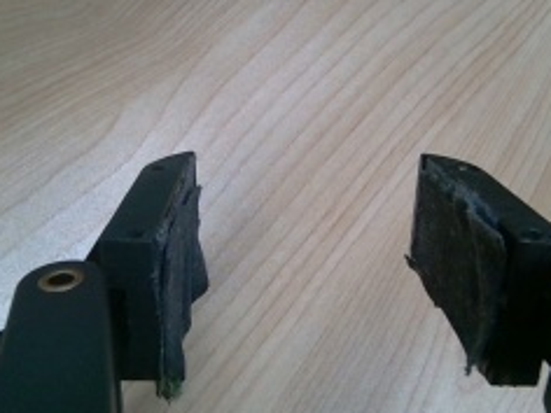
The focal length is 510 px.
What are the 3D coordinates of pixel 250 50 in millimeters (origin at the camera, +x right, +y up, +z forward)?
(-9, 55, 176)

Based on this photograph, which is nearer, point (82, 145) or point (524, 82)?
point (82, 145)

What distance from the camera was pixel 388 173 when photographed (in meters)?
0.174

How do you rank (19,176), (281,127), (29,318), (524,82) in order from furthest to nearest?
(524,82)
(281,127)
(19,176)
(29,318)

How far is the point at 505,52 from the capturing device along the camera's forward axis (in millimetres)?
219

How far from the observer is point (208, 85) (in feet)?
0.542

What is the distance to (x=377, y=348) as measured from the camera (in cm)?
14.9

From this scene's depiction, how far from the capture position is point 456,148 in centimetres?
18.9

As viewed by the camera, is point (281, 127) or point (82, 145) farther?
point (281, 127)

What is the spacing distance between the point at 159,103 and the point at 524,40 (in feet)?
0.552

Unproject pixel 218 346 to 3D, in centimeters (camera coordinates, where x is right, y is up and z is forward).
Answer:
(-1.5, -3.7, 13.5)

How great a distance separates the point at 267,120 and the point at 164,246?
97mm

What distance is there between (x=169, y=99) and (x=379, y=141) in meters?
0.074

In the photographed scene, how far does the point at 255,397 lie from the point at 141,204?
7.3 centimetres

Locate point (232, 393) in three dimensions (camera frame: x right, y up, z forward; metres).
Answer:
(-0.011, -0.048, 0.131)

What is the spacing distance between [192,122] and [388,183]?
68 mm

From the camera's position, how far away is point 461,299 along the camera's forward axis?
0.284 ft

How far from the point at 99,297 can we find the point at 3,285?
0.240 feet

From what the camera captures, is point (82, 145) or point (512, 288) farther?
point (82, 145)

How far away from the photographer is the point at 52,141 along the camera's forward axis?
14.1 cm

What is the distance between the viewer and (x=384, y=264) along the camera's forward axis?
160 millimetres

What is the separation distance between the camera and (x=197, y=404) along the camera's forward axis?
128 mm

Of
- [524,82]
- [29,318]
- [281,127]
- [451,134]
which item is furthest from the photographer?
[524,82]
